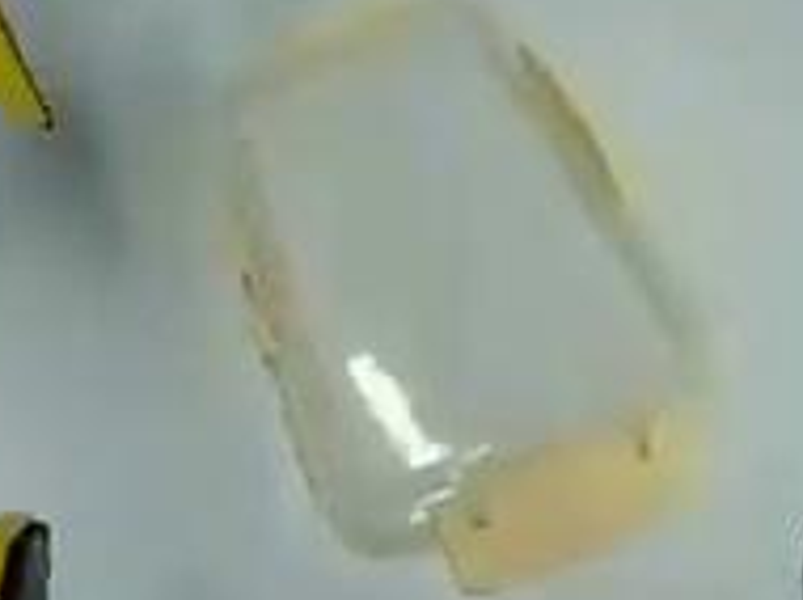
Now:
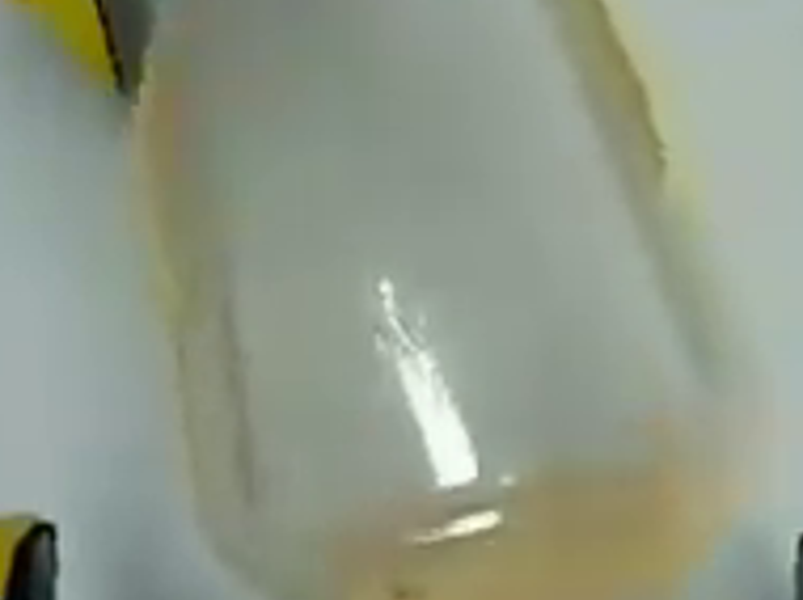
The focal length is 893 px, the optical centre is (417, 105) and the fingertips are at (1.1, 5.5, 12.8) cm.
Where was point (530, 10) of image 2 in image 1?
[501, 102]
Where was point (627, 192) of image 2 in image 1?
[590, 212]
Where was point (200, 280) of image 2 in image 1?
[284, 323]
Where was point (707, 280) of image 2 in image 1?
[664, 274]
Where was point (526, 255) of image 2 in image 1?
[519, 274]
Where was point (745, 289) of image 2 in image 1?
[694, 276]
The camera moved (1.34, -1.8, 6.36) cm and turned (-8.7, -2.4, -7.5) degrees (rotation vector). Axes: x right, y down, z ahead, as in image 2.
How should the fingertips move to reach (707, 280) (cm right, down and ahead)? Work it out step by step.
Match in image 1: (664, 274)
Lens distortion: significant, but it mostly cancels in the depth
Without the rotation = (664, 274) rotated by (8.7, 2.4, 7.5) degrees = (684, 171)
Disparity in y = 171 − 280 = -109 px
Pixels from centre = 171 − 105 = 66 px
Depth = (focal length × move down − pixels from centre × move ahead) / disparity = (893 × (-1.8) − 66 × 6.36) / (-109) = (-1607.4 − 419.76) / (-109) = -2027.16 / (-109) = 18.6 cm
Right of the camera ≈ 6.4 cm
Down from the camera ≈ 3.9 cm
From the fingertips = (right, down, depth) − fingertips = (6.4, 3.9, 18.6) − (1.1, 5.5, 12.8) = (5.3, -1.6, 5.8) cm
Between the fingers? no
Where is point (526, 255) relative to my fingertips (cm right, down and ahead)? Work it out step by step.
Match in image 1: (519, 274)
Lens distortion: small
Without the rotation = (519, 274) rotated by (8.7, 2.4, 7.5) degrees = (541, 151)
Disparity in y = 151 − 255 = -104 px
Pixels from centre = 151 − 105 = 46 px
Depth = (focal length × move down − pixels from centre × move ahead) / disparity = (893 × (-1.8) − 46 × 6.36) / (-104) = (-1607.4 − 292.56) / (-104) = -1899.96 / (-104) = 18.3 cm
Right of the camera = (x − centre x) × depth / focal length = (526 − 417) × 18.3 / 893 = 2.2 cm
Down from the camera = (y − centre y) × depth / focal length = (255 − 105) × 18.3 / 893 = 3.1 cm
From the fingertips = (right, down, depth) − fingertips = (2.2, 3.1, 18.3) − (1.1, 5.5, 12.8) = (1.1, -2.4, 5.5) cm
Between the fingers? no
